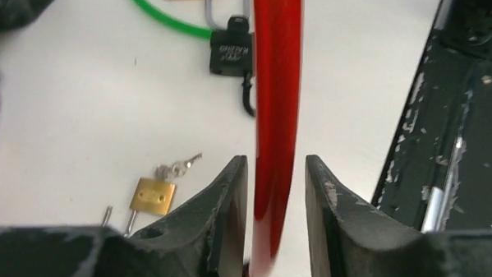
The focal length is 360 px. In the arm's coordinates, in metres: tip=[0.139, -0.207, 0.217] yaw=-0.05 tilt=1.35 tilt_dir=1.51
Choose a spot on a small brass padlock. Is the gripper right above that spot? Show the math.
Small brass padlock: at (154, 194)
Going straight down, the gripper lands at: (276, 161)
Error right in the picture ≈ -0.116 m
Error up in the picture ≈ 0.036 m (measured parallel to the ground, though from here the point appears below the landing spot)
Picture right, in the arm's axes = (cos(yaw), sin(yaw)) = (cos(-0.05), sin(-0.05)) = (0.999, -0.050)
Picture up, in the arm's axes = (-sin(yaw), cos(yaw)) = (0.050, 0.999)
Move = error right × picture right + error up × picture up = -0.116 × (0.999, -0.050) + 0.036 × (0.050, 0.999) = (-0.114, 0.042) m
Target = tip + move = (0.139, -0.207) + (-0.114, 0.042) = (0.025, -0.165) m
Length of the move = √((-0.114)² + 0.042²) = 0.121 m
Lined up (within 0.02 m)? 0.121 ≥ 0.02, so no
